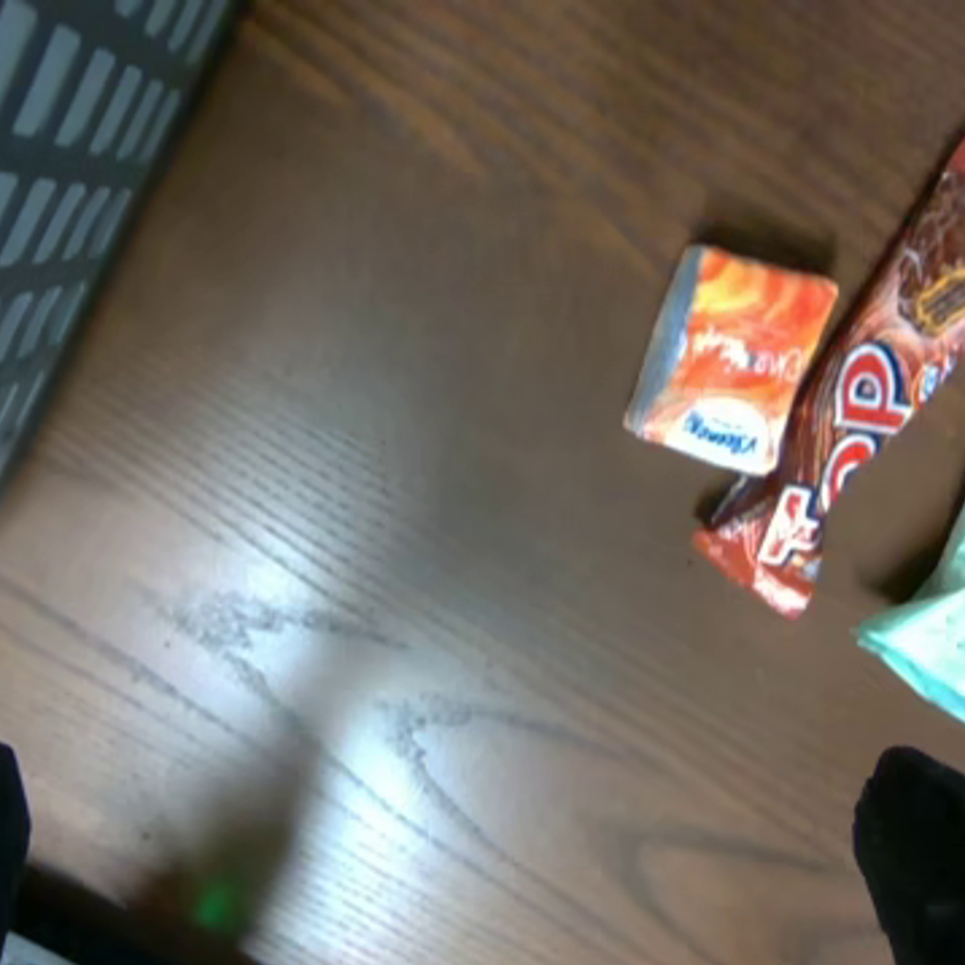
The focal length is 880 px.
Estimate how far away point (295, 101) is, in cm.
33.4
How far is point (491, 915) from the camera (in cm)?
40.7
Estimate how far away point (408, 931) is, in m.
0.412
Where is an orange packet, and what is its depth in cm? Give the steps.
Pixel: (742, 319)
Edge pixels: (693, 457), (762, 264)
Size in pixels = sqrt((762 - 693)^2 + (457 - 264)^2) = 205 px
Real size ≈ 7.2 cm
Distance from the camera = focal length * real size / size in pixels = 880 * 7.2 / 205 = 30.9 cm
